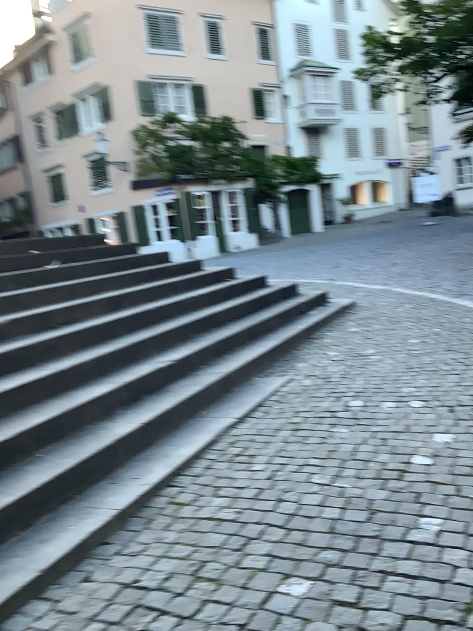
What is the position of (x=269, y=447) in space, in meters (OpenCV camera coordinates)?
(0.18, 0.73, 3.56)

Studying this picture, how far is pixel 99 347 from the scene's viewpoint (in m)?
4.69

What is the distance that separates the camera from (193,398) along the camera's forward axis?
436 cm

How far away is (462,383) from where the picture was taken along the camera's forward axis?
428 centimetres

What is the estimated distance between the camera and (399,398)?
4146mm

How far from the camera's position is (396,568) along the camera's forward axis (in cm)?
225

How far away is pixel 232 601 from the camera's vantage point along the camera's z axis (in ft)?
7.09

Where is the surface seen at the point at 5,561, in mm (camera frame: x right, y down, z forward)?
(-891, 953, 2477)

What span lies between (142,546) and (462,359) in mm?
3102

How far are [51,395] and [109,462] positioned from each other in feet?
2.32

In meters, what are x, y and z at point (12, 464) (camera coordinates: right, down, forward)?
(-1.08, 0.72, 3.09)

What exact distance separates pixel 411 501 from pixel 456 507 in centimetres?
19

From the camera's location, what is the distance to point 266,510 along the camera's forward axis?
9.24 feet

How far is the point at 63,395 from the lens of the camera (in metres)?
3.84

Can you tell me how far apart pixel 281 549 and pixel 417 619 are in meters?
0.63

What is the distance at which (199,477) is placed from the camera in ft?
10.6
